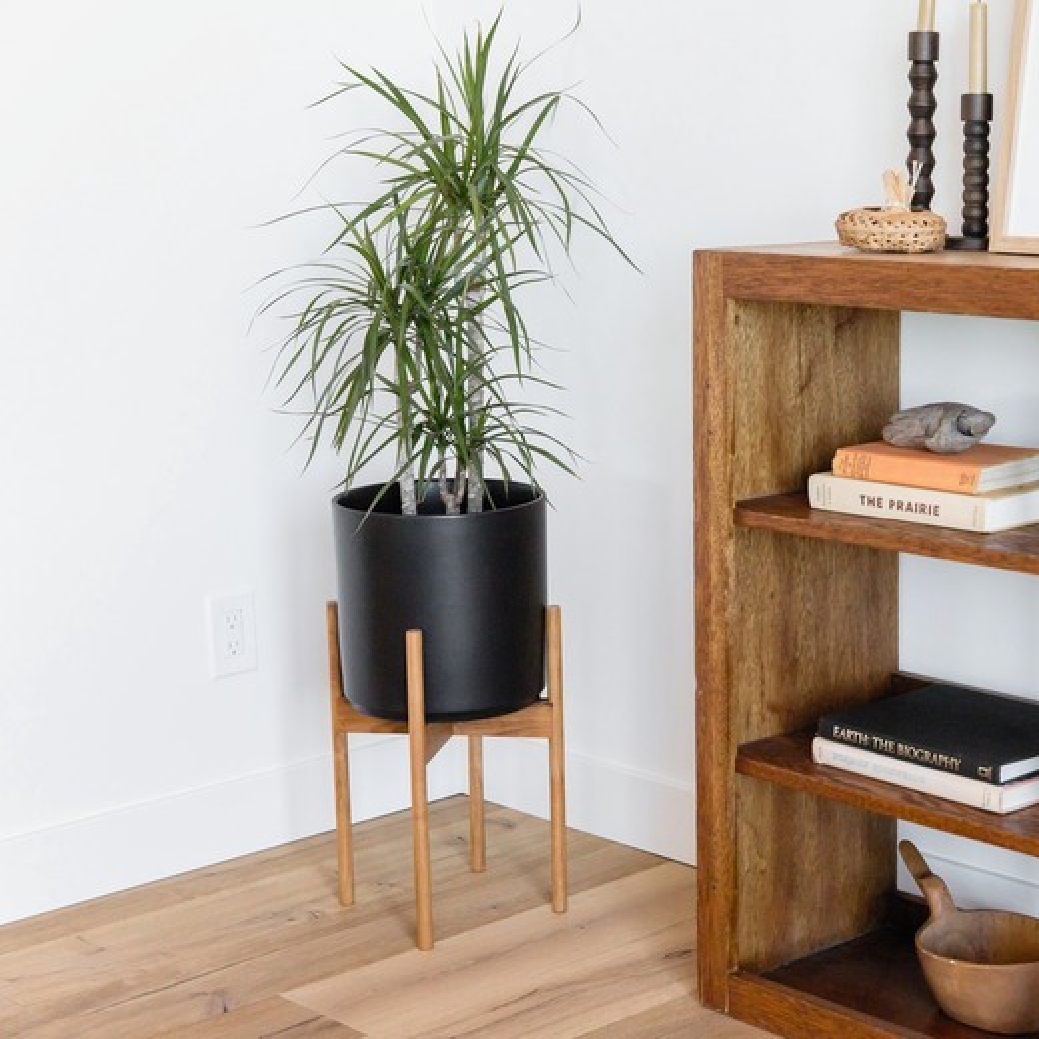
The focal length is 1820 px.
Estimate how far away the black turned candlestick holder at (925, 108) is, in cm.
223.2
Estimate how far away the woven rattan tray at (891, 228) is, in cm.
212.5
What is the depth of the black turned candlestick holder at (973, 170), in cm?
219.1
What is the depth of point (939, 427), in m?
2.176
